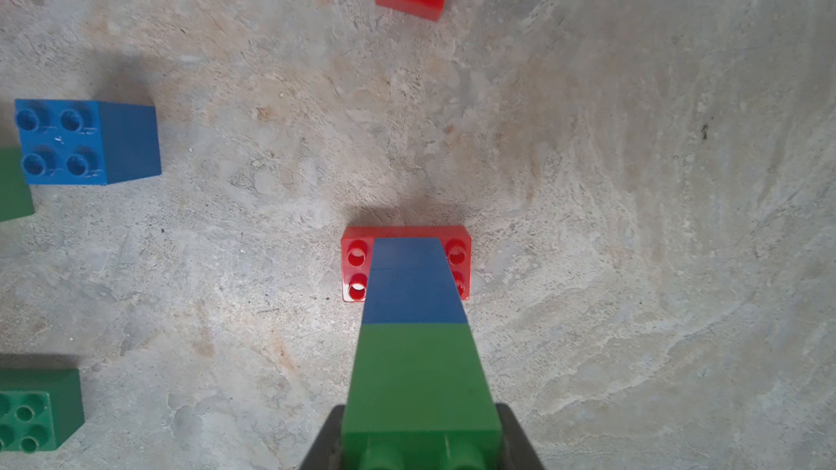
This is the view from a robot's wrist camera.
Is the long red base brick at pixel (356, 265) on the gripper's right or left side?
Left
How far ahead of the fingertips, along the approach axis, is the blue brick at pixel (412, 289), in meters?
0.041 meters
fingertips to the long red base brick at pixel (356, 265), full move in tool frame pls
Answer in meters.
0.033 meters left, 0.026 meters down, 0.093 meters forward
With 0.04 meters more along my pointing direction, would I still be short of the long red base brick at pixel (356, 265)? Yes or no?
Yes
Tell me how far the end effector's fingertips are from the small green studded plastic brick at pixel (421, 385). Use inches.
0.6 inches
